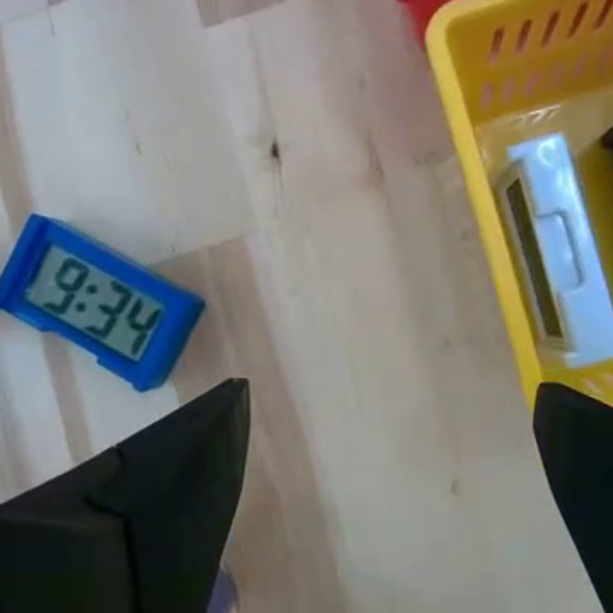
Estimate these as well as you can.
Does the ray from the fingers go within 4.4 centimeters of the blue clock seen at 96,324?
Answer:
No
Forward gap along the tool axis between gripper tips and the blue clock seen at 96,324? Round it.
Answer:
7 centimeters
